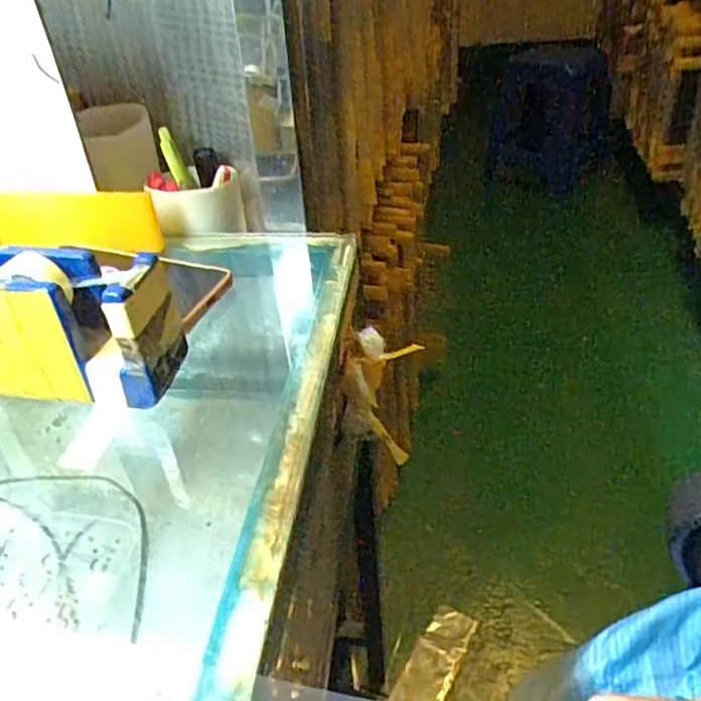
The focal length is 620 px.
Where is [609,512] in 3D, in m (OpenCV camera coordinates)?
(0.476, 0.297, 1.139)

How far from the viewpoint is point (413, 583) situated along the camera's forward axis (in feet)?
3.53

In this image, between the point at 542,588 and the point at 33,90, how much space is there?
3.402ft

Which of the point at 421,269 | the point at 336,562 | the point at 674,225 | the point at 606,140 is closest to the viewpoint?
the point at 336,562

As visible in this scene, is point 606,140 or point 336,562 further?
point 606,140

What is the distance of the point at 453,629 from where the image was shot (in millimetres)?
1027

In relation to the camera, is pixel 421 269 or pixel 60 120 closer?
pixel 60 120

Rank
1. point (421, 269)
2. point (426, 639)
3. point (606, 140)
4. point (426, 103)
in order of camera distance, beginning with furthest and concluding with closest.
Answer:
point (606, 140), point (421, 269), point (426, 103), point (426, 639)

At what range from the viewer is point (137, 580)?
46.3 centimetres

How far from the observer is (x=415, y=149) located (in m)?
1.40

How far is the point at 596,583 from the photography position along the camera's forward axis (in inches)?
43.77

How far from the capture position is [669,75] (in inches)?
74.34

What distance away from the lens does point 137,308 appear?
0.33 meters

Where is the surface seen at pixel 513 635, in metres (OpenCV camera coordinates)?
(0.267, 0.468, 1.020)

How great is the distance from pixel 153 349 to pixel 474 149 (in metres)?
0.99

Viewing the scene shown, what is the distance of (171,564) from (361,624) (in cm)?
53.8

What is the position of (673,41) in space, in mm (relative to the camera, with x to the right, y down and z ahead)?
(926, -886, 1781)

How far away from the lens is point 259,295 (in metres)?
0.57

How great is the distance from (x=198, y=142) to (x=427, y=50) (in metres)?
0.48

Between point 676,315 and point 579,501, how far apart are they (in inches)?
22.95

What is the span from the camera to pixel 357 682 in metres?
0.96

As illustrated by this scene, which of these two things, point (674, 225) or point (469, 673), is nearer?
point (469, 673)

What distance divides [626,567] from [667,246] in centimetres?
97.4
